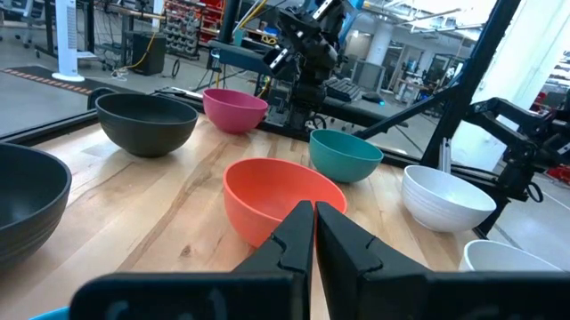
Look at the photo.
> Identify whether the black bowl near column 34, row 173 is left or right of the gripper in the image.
left
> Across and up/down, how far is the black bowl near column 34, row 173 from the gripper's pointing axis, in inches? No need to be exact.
10 left, 2 down
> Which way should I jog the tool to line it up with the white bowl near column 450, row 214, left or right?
right
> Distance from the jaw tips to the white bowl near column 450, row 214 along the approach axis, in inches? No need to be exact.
11
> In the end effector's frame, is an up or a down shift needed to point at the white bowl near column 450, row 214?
down
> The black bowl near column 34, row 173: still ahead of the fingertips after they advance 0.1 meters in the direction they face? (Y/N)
Y
